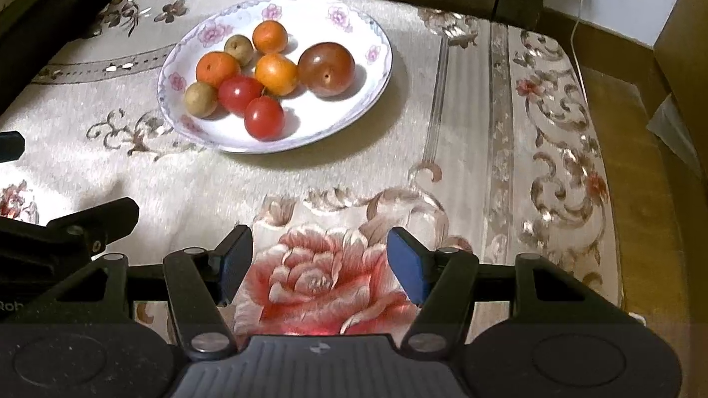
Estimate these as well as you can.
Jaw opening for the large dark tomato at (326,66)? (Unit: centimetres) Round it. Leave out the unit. 4
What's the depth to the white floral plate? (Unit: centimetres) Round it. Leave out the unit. 32
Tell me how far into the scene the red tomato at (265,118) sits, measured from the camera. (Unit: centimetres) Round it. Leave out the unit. 24
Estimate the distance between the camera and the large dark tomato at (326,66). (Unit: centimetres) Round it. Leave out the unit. 25
